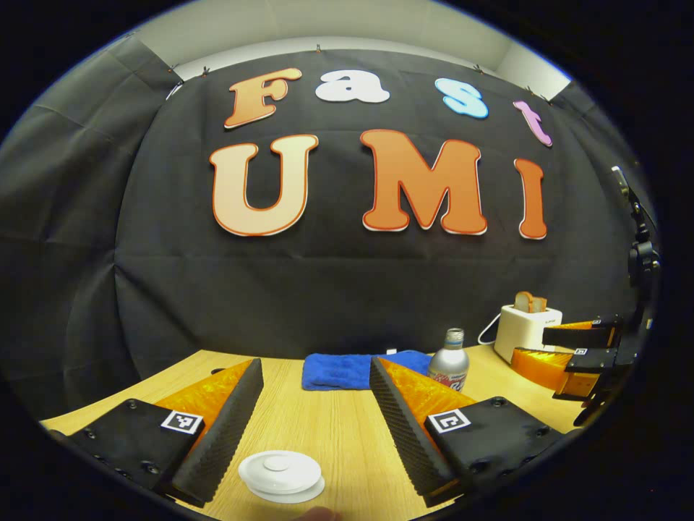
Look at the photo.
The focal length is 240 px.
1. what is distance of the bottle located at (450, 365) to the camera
25 cm
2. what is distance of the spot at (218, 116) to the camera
56 cm
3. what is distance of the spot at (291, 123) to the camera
56 cm
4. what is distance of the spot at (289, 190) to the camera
55 cm
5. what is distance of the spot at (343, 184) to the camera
55 cm
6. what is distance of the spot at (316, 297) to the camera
56 cm
